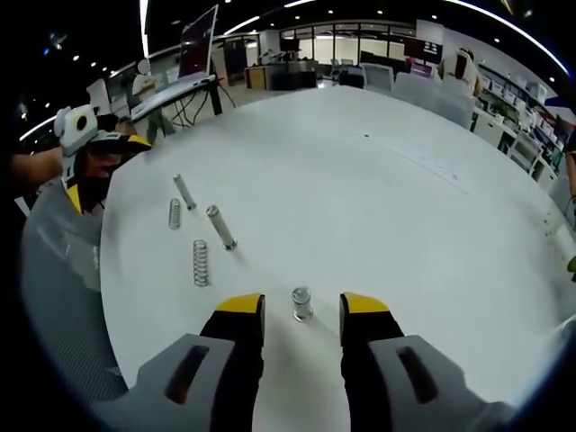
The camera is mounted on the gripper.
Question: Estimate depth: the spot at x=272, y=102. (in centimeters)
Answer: 64 cm

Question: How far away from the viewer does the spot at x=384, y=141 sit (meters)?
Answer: 0.37 m

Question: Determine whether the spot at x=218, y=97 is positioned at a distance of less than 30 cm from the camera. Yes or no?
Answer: No

